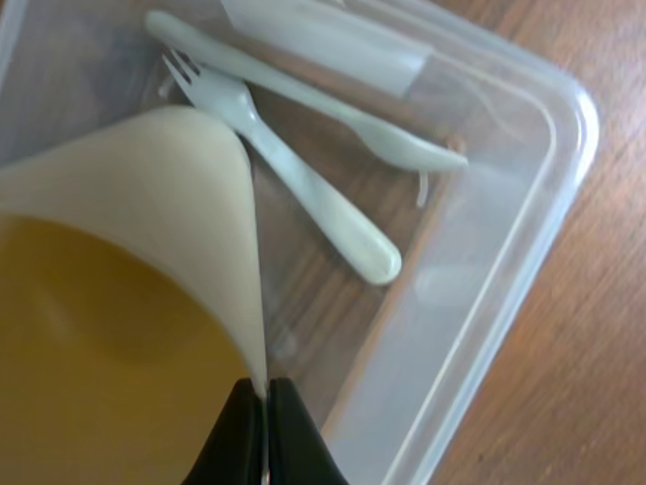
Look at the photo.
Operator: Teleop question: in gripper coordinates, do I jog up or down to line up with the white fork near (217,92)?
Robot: up
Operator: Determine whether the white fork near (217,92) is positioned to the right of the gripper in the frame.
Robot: No.
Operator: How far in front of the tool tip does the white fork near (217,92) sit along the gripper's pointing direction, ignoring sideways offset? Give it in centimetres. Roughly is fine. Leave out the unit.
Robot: 17
